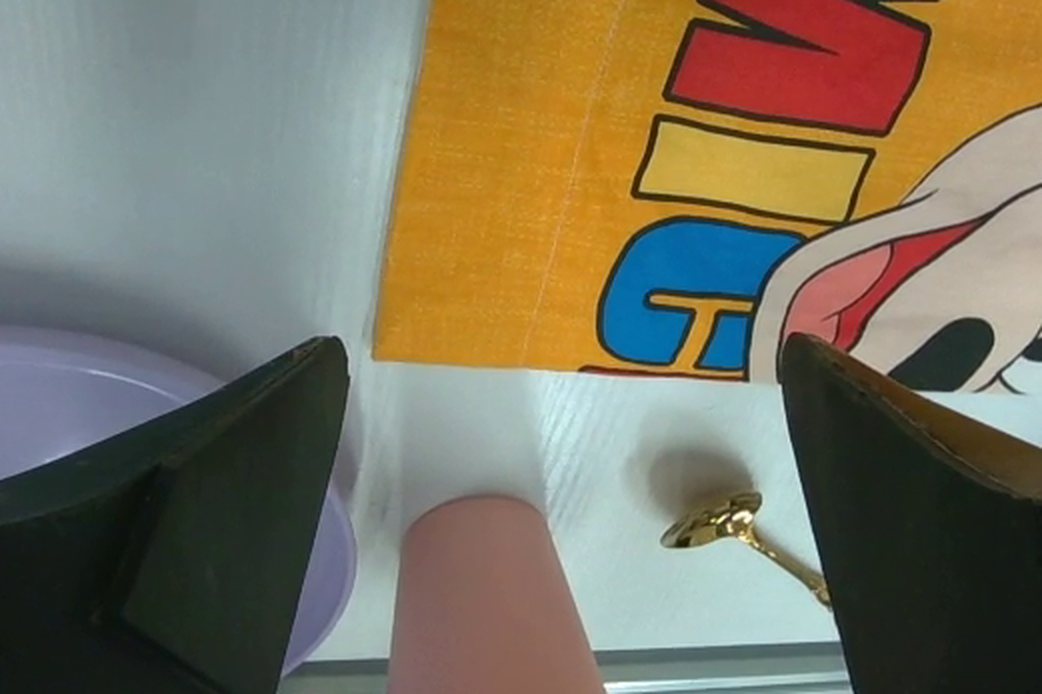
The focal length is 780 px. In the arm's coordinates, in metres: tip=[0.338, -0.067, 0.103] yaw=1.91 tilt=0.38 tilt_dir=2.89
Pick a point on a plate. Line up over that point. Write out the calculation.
Plate: at (25, 411)
Spot straight below the gripper: (499, 164)
Gap right in the picture ~ -0.151 m
Gap up in the picture ~ -0.071 m
Picture right, in the arm's axes = (cos(yaw), sin(yaw)) = (cos(1.91), sin(1.91)) = (-0.333, 0.943)
Picture up, in the arm's axes = (-sin(yaw), cos(yaw)) = (-0.943, -0.333)
Move = gap right * picture right + gap up * picture up = -0.151 * (-0.333, 0.943) + (-0.071) * (-0.943, -0.333) = (0.117, -0.119) m
Goal = tip + move = (0.338, -0.067) + (0.117, -0.119) = (0.455, -0.186) m
Length of the move = sqrt(0.117**2 + (-0.119)**2) = 0.167 m
Already lined up (within 0.02 m)? 0.167 >= 0.02, so no
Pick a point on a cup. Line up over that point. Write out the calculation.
Cup: at (485, 611)
Spot straight below the gripper: (499, 164)
Gap right in the picture ~ -0.019 m
Gap up in the picture ~ -0.138 m
Picture right, in the arm's axes = (cos(yaw), sin(yaw)) = (cos(1.91), sin(1.91)) = (-0.333, 0.943)
Picture up, in the arm's axes = (-sin(yaw), cos(yaw)) = (-0.943, -0.333)
Move = gap right * picture right + gap up * picture up = -0.019 * (-0.333, 0.943) + (-0.138) * (-0.943, -0.333) = (0.136, 0.028) m
Goal = tip + move = (0.338, -0.067) + (0.136, 0.028) = (0.474, -0.039) m
Length of the move = sqrt(0.136**2 + 0.028**2) = 0.139 m
Already lined up (within 0.02 m)? 0.139 >= 0.02, so no
